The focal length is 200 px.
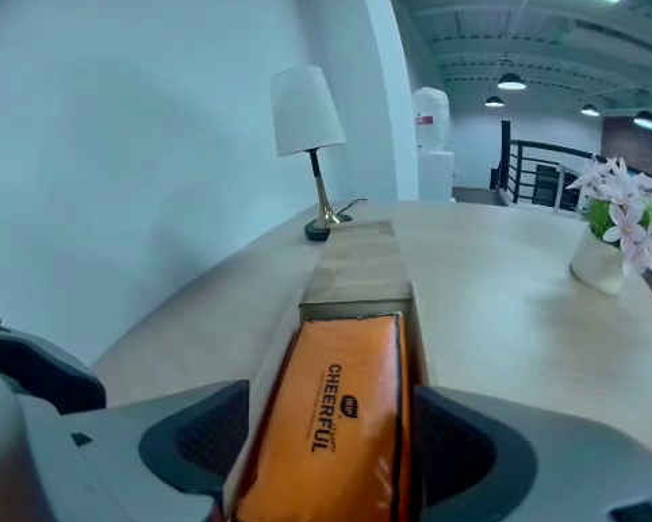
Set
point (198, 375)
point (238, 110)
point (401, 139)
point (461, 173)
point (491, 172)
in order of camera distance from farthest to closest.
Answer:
point (461, 173)
point (491, 172)
point (401, 139)
point (238, 110)
point (198, 375)

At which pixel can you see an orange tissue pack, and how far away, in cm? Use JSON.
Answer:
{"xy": [328, 437], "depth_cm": 8.2}

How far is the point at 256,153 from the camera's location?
606mm

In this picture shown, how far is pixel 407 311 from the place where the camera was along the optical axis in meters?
0.17

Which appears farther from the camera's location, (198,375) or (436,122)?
(436,122)

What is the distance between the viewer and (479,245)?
340 mm

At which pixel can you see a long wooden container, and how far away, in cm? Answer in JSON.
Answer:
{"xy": [356, 268], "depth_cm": 22.8}

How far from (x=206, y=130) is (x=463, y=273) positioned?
673 mm

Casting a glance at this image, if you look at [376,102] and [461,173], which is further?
[461,173]

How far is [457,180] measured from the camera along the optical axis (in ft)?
14.03

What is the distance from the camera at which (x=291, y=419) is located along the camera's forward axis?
0.09 metres

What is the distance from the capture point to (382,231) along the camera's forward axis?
0.31 meters

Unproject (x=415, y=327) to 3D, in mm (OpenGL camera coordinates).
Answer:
(66, -48, -137)

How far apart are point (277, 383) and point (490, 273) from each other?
333mm

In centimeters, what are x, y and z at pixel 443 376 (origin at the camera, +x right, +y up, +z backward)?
(11.3, -10.9, -16.0)

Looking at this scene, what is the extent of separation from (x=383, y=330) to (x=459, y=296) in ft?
0.58

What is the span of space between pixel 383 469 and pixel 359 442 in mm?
18

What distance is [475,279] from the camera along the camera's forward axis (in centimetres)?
26.5

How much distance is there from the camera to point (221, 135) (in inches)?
19.75
